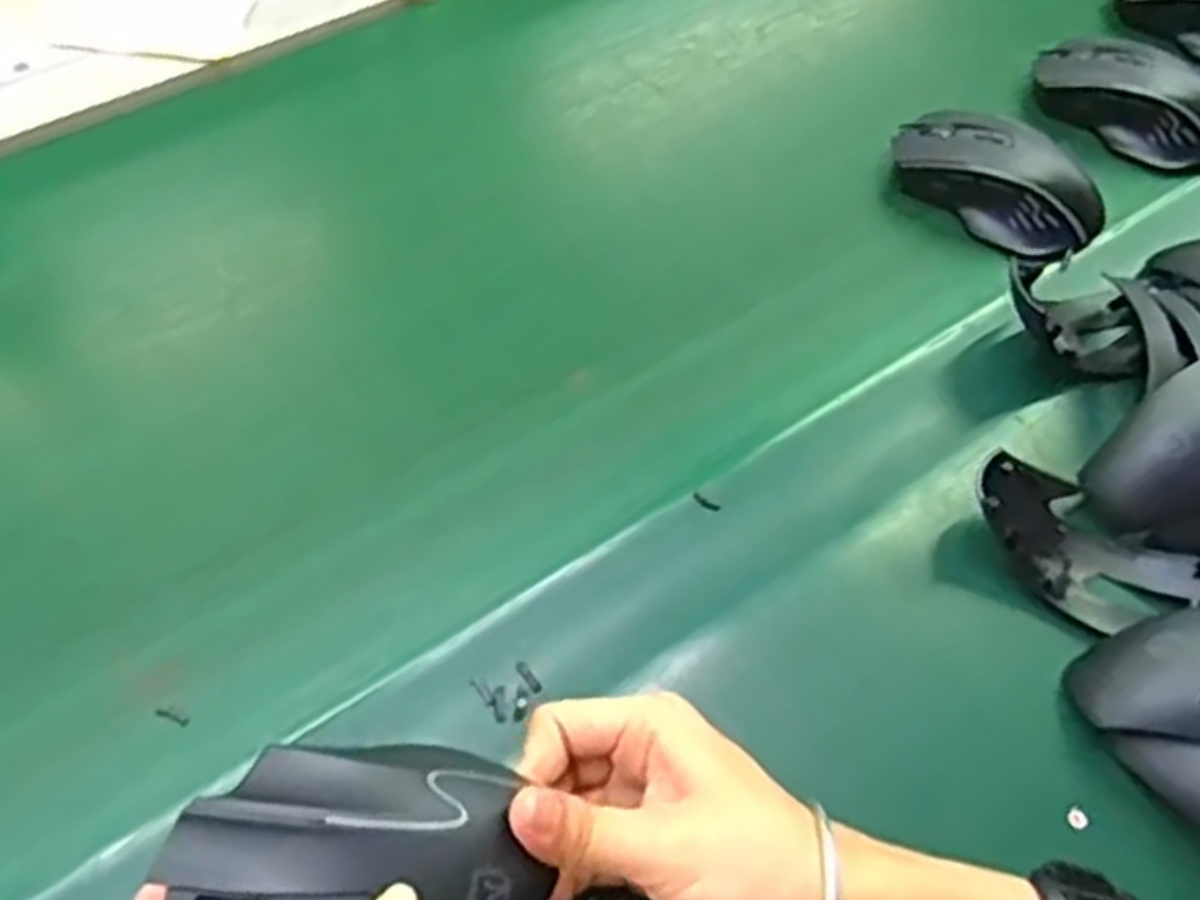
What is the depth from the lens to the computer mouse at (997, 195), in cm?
60.3
